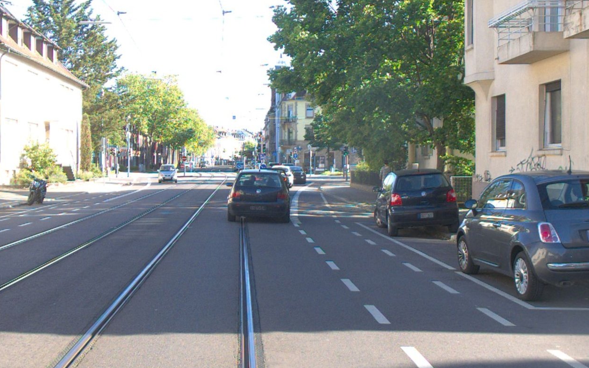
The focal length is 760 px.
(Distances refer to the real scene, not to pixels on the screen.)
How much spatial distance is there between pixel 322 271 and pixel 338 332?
13.4 feet

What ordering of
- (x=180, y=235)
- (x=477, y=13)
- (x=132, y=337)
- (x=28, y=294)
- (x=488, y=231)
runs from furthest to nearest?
(x=477, y=13)
(x=180, y=235)
(x=488, y=231)
(x=28, y=294)
(x=132, y=337)

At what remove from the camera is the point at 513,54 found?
18.1m

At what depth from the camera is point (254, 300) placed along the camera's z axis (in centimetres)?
873

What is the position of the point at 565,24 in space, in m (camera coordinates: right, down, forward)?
(6.35, -3.57, 18.02)

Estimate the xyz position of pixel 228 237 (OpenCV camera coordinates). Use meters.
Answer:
(-1.41, 1.08, 16.14)

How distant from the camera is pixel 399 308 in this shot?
846 cm

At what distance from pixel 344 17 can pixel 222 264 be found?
21.6 meters

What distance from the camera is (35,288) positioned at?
30.9 ft

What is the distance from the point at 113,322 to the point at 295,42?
1964 centimetres

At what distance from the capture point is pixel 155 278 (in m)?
10.3

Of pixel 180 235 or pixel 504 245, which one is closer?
pixel 504 245

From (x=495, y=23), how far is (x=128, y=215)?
11716 millimetres

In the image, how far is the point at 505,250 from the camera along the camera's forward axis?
10.2m

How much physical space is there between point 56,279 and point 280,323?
4.06m

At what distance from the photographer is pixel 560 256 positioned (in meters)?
8.66

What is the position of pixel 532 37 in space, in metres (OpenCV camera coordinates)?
(5.24, -3.09, 16.94)

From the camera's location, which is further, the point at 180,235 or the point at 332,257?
the point at 180,235

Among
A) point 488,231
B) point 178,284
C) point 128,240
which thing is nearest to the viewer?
point 178,284

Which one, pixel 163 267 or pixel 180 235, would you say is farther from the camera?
pixel 180 235

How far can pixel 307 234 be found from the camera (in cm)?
1747

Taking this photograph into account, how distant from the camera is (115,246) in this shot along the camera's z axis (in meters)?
14.4

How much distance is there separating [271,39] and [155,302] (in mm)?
22556
